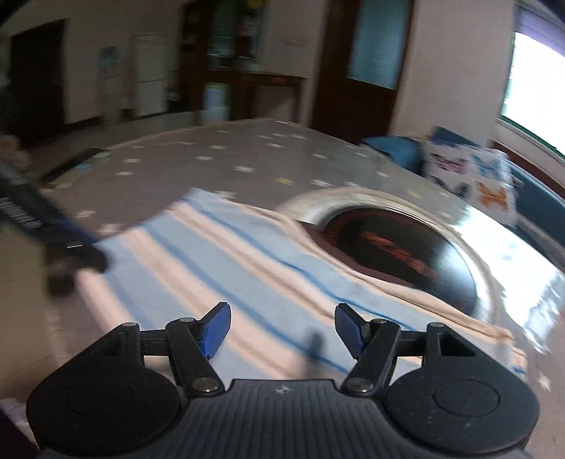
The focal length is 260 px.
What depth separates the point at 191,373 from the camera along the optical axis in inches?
2.38

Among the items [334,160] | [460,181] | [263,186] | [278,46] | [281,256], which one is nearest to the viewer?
[281,256]

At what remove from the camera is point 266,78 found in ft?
6.196

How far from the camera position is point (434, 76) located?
1.391m

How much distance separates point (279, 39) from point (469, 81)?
1.915 m

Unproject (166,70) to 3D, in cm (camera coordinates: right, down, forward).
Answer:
(-182.7, -273.3, 310.6)

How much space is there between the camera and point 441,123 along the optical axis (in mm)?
1521

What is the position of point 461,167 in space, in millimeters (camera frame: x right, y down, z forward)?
(999, -444, 1187)

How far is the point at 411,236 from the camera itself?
0.332 meters

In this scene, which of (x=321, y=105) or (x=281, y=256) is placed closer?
(x=281, y=256)

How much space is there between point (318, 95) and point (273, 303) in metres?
2.506

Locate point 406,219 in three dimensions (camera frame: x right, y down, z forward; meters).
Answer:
(0.185, -0.040, 0.365)

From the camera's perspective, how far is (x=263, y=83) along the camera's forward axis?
75.16 inches

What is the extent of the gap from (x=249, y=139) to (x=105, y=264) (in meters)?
0.448

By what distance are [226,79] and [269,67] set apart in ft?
2.598

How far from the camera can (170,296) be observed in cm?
19.3

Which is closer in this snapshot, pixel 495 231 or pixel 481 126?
pixel 495 231

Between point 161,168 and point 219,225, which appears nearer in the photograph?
point 219,225

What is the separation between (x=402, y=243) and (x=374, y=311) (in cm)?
13.9

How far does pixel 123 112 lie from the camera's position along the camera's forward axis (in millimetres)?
3265

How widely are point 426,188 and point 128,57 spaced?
4535 mm

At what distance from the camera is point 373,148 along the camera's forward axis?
118.7 cm

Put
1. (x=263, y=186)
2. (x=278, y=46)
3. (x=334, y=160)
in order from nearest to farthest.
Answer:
1. (x=263, y=186)
2. (x=334, y=160)
3. (x=278, y=46)
